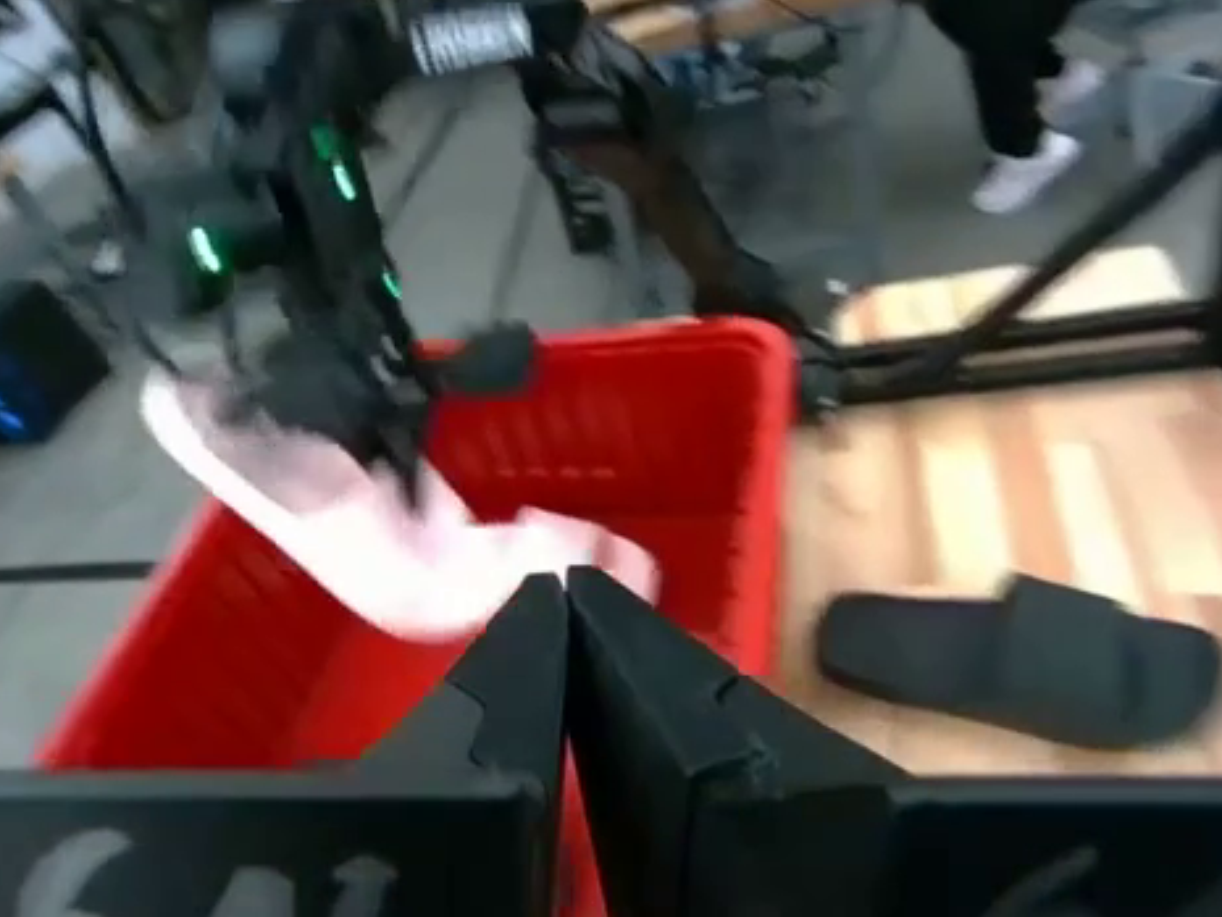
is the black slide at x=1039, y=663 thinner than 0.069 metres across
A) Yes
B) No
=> B)
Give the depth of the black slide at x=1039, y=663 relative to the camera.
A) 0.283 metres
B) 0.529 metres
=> B)
